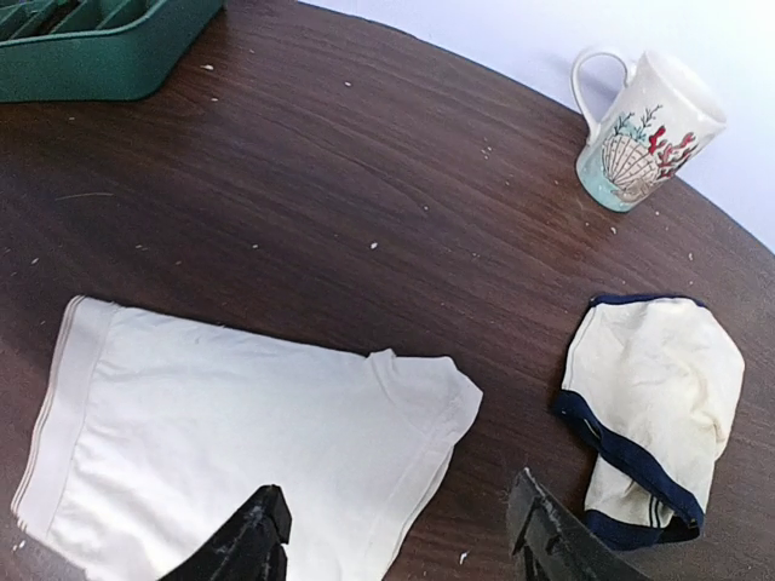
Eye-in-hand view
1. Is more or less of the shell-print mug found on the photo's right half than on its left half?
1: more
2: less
1: more
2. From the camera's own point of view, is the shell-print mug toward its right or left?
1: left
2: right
2: right
